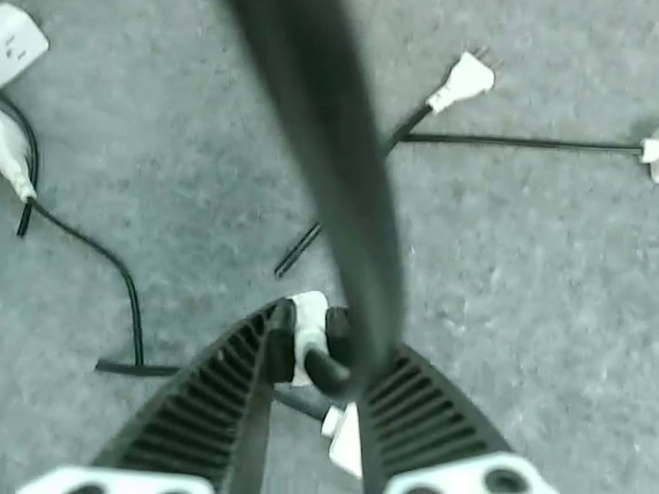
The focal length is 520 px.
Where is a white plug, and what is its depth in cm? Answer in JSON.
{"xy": [6, 40], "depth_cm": 31.9}
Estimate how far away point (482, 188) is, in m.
0.284
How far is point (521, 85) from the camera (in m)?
0.304
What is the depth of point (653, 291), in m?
0.257
